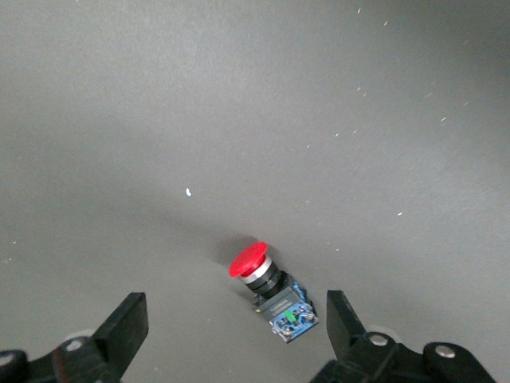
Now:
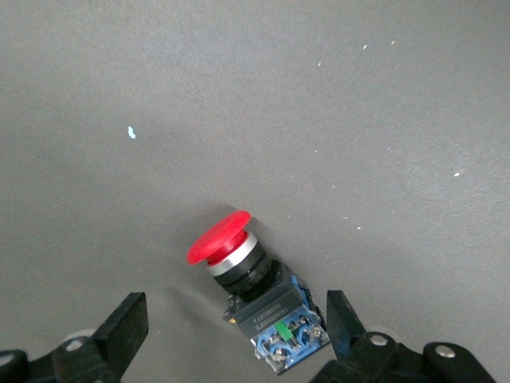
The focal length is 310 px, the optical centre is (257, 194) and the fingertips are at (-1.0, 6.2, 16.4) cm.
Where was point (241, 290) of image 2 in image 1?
[263, 292]
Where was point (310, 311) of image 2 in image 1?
[305, 303]
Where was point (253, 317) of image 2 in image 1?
[271, 308]
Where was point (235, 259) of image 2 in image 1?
[259, 273]
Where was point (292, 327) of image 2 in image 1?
[294, 314]
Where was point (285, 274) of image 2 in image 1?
[290, 280]
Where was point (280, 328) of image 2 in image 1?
[287, 314]
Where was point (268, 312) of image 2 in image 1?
[280, 305]
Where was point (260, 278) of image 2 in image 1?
[274, 284]
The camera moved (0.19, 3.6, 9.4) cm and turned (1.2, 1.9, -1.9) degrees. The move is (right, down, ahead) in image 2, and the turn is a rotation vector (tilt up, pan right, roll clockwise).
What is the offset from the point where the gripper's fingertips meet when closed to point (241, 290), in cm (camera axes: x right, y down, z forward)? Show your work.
Same point in image 1: (263, 292)
Lens distortion: small
Without the rotation = (263, 292) rotated by (-1.2, -1.9, 1.9) degrees = (249, 299)
Disparity in y = 299 − 290 = 9 px, too small to triangulate
Depth by eye ≈ 15.3 cm
Right of the camera = (x − centre x) × depth ÷ focal length = (241 − 257) × 15.3 ÷ 310 = -0.8 cm
Down from the camera = (y − centre y) × depth ÷ focal length = (290 − 194) × 15.3 ÷ 310 = 4.7 cm
From the fingertips = (right, down, depth) − fingertips = (-0.8, 4.7, 15.3) − (-1.0, 6.2, 16.4) = (0.2, -1.5, -1.1) cm
Between the fingers? maybe
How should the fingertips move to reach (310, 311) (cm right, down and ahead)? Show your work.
Same point in image 1: (305, 303)
Lens distortion: small, but the parallax is too slight for a reliable depth
Depth by eye ≈ 14.9 cm
Right of the camera = (x − centre x) × depth ÷ focal length = (310 − 257) × 14.9 ÷ 310 = 2.5 cm
Down from the camera = (y − centre y) × depth ÷ focal length = (311 − 194) × 14.9 ÷ 310 = 5.6 cm
From the fingertips = (right, down, depth) − fingertips = (2.5, 5.6, 14.9) − (-1.0, 6.2, 16.4) = (3.5, -0.6, -1.5) cm
Between the fingers? maybe
